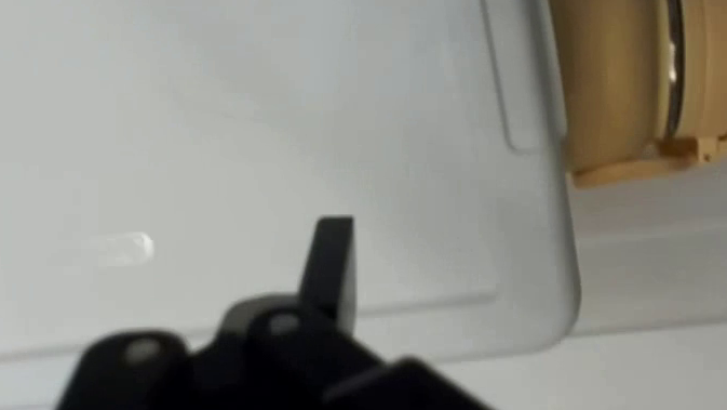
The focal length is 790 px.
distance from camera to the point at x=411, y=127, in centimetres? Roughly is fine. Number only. 24
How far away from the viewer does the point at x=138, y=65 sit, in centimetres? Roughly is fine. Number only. 25
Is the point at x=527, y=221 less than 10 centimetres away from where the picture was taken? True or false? False
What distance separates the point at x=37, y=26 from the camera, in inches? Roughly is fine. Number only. 10
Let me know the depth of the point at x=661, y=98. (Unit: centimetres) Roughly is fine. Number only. 28
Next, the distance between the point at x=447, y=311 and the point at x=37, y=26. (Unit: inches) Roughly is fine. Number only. 6
